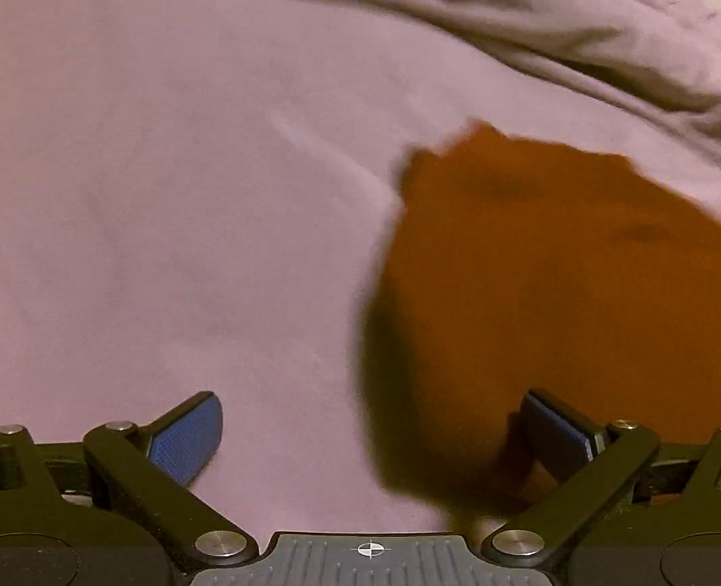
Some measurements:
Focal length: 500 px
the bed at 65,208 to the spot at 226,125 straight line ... 4 inches
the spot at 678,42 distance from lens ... 17 inches
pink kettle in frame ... no
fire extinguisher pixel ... not in this picture
